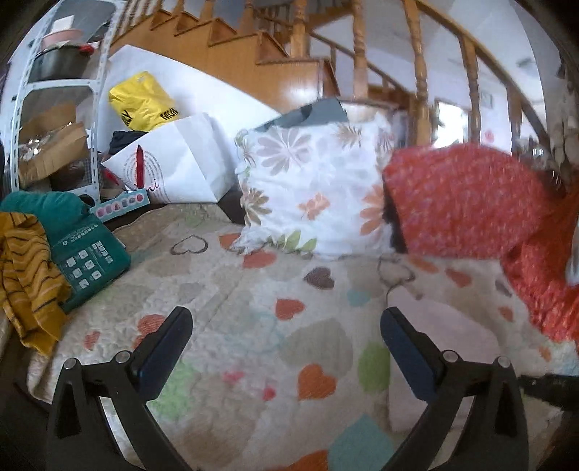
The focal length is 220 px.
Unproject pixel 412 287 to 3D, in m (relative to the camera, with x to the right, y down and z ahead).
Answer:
(0.292, 0.105, 0.451)

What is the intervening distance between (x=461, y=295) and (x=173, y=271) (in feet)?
2.279

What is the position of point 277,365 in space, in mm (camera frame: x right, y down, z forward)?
(-14, 179, 291)

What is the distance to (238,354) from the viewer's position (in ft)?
0.990

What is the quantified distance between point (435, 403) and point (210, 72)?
1.111 meters

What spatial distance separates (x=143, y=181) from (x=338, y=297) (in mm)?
678

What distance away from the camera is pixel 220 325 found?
35.5 cm

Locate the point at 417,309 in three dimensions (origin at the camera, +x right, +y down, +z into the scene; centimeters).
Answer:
(23.9, 12.3, 34.4)

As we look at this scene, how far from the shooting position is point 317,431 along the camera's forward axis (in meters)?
0.191

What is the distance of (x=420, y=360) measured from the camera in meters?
0.063

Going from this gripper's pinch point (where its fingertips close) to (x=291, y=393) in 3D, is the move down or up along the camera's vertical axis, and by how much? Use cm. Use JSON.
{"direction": "down", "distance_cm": 16.4}

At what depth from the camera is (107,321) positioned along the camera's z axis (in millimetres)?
292

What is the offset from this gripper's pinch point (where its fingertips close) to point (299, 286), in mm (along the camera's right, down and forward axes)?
(27, 60, 344)

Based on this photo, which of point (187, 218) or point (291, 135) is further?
point (187, 218)

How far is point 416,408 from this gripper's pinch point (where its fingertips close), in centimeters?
23.8

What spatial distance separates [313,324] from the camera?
374 mm

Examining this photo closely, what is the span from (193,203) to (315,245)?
473 mm

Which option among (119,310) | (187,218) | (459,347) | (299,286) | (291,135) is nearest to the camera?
(459,347)

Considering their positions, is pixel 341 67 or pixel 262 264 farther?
pixel 341 67

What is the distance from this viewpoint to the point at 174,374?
24.5cm

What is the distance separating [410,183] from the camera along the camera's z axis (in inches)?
22.15

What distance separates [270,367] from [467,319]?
40.4 cm

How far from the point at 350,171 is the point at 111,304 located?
0.641m

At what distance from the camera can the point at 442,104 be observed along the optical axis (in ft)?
7.452

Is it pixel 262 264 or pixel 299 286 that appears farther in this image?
pixel 262 264

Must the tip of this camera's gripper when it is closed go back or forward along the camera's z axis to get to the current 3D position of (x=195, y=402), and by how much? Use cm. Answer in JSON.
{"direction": "forward", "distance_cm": 8.1}

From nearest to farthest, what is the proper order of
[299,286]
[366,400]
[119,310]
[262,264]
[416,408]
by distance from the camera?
[416,408] → [366,400] → [119,310] → [299,286] → [262,264]
